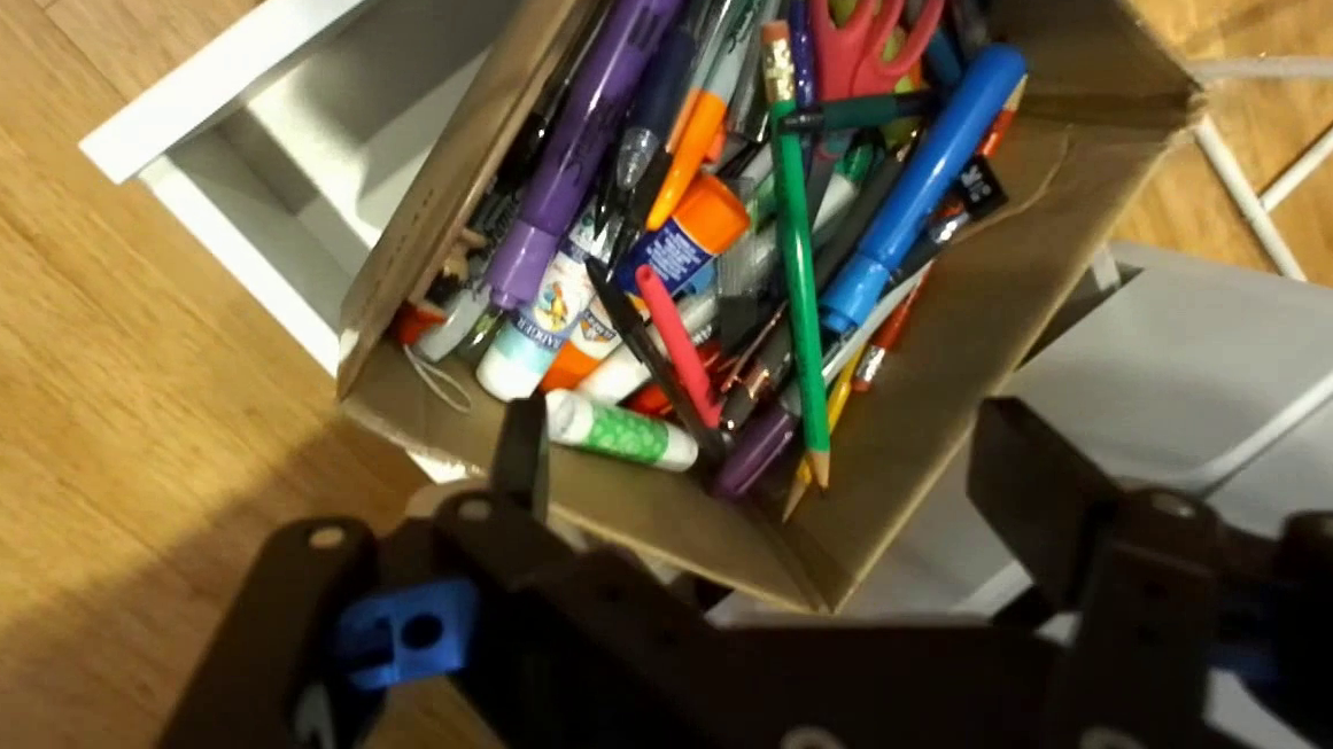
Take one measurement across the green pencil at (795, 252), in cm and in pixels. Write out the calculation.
Real span ≈ 17.6 cm
Edge pixels: (773, 21), (818, 483)
Span in pixels = √((818 − 773)² + (483 − 21)²) = 464 px
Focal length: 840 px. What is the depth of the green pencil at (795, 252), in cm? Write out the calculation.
Depth = focal length × real span / span in pixels = 840 × 17.6 / 464 = 31.9 cm
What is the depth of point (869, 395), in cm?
34.4
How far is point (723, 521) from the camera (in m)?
0.346
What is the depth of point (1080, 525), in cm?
12.6
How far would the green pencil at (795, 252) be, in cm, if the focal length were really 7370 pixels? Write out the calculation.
Depth = focal length × real span / span in pixels = 7370 × 17.6 / 464 = 279.6 cm
